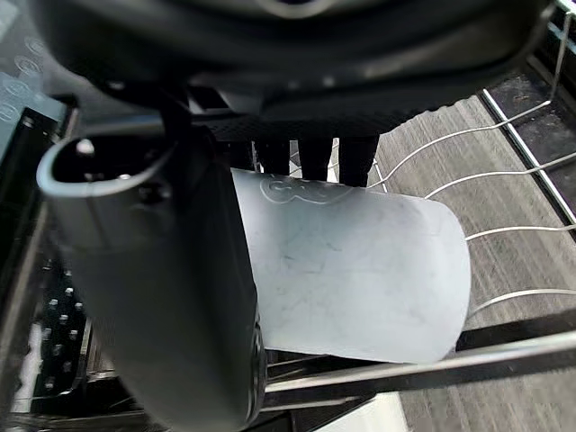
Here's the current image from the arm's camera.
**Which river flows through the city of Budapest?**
The Danube

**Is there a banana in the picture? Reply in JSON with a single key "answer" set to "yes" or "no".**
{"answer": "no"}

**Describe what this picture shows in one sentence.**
A close-up view past dark gripper parts shows a pale, smooth object by a wire rack, with a grey wood-look surface below.

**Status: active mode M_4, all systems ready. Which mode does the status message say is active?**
M_4

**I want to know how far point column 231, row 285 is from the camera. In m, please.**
0.061 m.

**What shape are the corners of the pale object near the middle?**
Rounded

